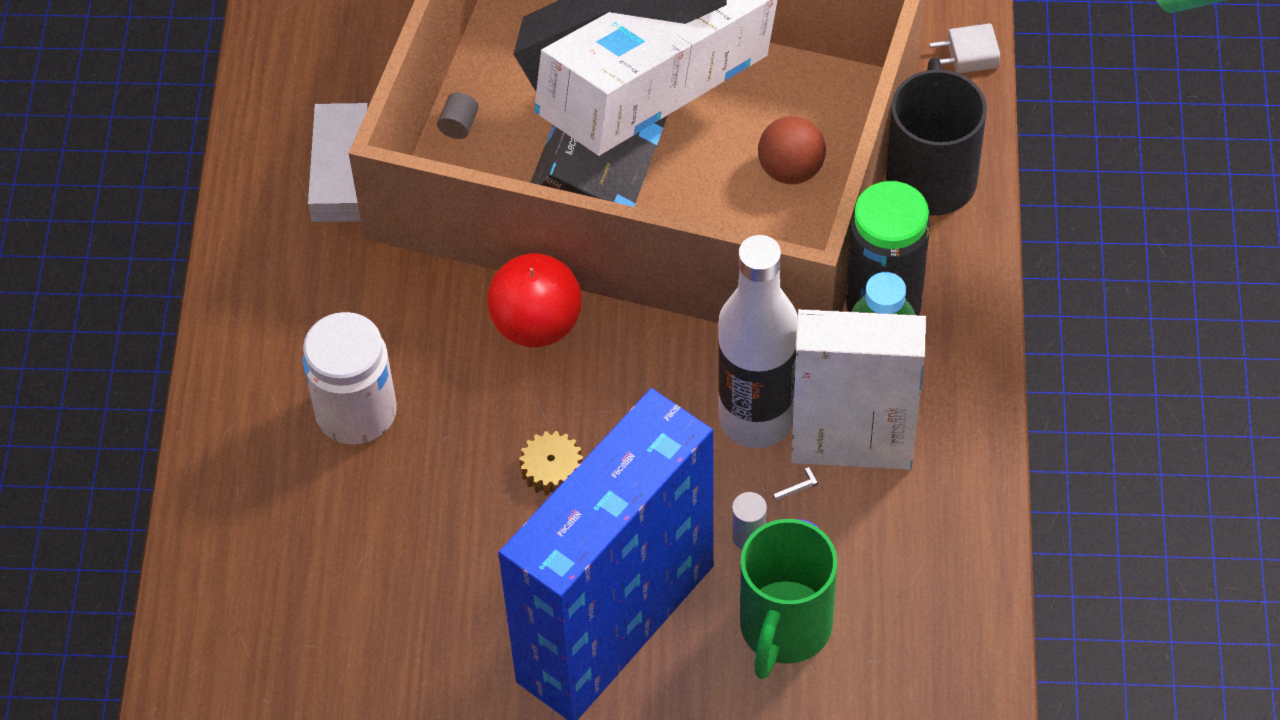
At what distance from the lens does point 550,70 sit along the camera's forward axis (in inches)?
89.13

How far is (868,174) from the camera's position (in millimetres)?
2285

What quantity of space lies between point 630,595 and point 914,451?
0.301 meters

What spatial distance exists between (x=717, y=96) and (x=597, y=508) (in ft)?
1.847

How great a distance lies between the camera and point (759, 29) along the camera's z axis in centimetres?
235.8

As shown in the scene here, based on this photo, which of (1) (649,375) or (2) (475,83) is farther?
(2) (475,83)

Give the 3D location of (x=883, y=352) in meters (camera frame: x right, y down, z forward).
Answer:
(0.180, -0.006, 2.113)

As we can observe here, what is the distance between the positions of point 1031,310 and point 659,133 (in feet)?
3.247

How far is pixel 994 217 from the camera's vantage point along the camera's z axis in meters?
2.379

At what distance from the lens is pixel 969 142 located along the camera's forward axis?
2.308 meters

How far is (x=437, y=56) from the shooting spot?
7.960 feet

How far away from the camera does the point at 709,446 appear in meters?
2.048

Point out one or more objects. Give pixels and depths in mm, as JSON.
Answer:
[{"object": "gear", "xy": [549, 461], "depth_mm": 2244}]

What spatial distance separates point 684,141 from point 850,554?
16.35 inches

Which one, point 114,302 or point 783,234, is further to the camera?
point 114,302

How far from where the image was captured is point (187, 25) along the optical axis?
11.405 feet

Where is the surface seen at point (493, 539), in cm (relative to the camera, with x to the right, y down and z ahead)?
(-11.4, 14.0, 222.7)
